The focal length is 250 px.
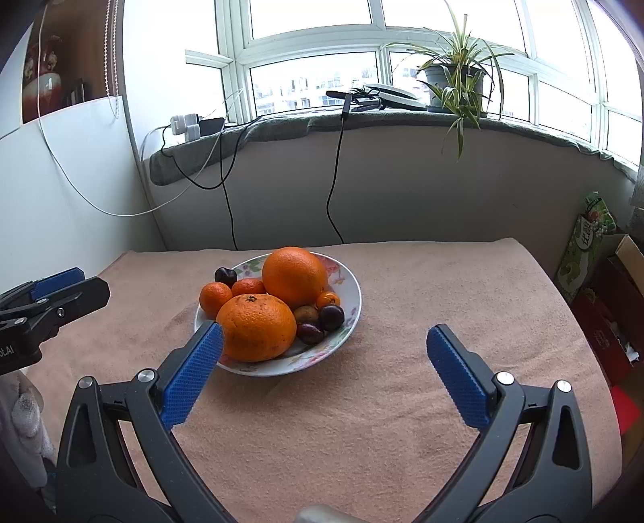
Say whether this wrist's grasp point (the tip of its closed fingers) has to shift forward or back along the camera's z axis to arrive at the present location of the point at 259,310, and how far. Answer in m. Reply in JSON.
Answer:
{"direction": "forward", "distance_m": 0.062}

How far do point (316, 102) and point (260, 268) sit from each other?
111.3 cm

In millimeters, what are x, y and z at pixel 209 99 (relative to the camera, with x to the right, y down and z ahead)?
(-508, -684, 860)

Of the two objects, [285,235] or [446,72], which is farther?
[285,235]

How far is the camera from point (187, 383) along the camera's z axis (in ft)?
0.233

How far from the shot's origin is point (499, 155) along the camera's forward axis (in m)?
0.392

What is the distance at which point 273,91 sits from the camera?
3.483 ft

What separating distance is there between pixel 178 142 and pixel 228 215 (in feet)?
0.873

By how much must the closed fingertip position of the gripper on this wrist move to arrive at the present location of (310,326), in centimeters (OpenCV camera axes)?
(-1.3, 2.8, 8.6)

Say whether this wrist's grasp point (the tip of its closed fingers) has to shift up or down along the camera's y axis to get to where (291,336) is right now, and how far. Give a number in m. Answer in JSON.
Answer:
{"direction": "down", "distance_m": 0.034}

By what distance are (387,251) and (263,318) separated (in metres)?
0.227

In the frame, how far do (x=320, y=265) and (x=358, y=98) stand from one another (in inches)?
14.92

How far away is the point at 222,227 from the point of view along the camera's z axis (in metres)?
0.548

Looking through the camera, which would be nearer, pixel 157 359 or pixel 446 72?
pixel 157 359

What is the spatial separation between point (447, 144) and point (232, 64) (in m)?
1.126

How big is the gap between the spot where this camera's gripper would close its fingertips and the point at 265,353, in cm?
8.4

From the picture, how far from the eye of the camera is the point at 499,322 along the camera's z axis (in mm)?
216

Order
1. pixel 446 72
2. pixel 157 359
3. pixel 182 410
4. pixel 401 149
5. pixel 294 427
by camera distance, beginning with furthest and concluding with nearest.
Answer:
pixel 401 149 → pixel 446 72 → pixel 157 359 → pixel 294 427 → pixel 182 410

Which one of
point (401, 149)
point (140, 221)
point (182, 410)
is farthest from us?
point (140, 221)

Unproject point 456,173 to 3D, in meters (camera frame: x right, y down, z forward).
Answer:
(0.267, -0.162, 0.428)

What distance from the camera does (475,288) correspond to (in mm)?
266

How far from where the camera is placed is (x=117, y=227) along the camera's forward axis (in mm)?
443

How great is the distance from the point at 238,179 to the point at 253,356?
40.1 cm

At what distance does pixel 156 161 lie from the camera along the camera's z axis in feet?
1.566

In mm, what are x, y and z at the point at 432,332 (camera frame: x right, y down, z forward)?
(50, 36, 102)

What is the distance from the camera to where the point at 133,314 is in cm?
29.0

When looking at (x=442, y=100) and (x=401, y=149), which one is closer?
(x=442, y=100)
